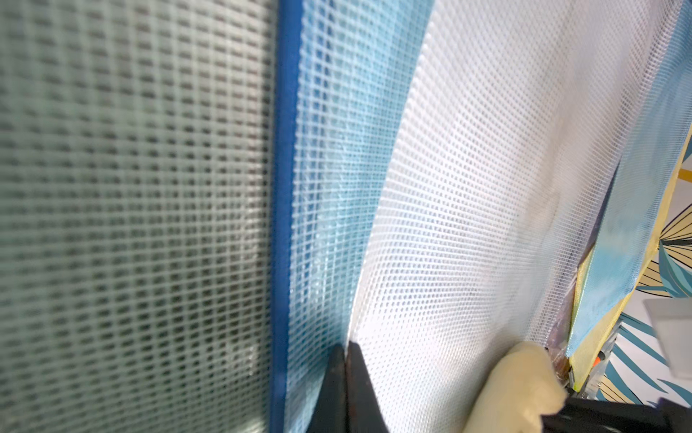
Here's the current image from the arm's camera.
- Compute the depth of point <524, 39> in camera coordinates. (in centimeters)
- Around 9.0 centimetres.
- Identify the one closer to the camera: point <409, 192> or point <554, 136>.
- Point <409, 192> is closer.
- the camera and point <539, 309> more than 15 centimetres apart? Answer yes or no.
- yes
